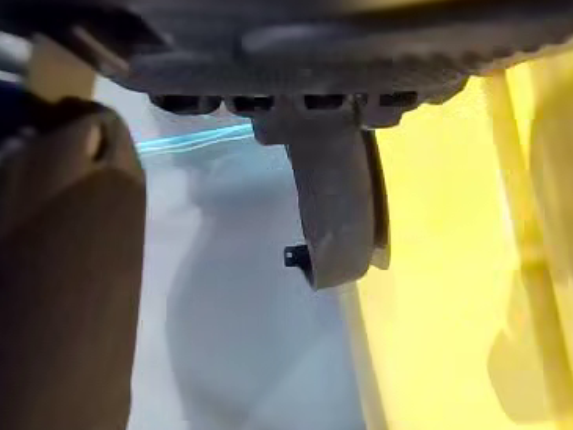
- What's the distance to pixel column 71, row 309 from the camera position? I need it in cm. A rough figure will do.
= 6
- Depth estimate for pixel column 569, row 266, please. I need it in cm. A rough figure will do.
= 11
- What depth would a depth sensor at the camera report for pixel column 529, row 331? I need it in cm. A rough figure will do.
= 13
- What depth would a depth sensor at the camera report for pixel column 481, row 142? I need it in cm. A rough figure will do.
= 13
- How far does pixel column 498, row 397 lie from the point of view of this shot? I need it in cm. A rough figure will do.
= 15
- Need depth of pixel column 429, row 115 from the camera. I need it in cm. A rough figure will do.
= 16
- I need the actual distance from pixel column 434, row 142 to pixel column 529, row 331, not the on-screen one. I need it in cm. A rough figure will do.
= 7
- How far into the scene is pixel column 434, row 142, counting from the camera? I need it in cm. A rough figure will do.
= 16
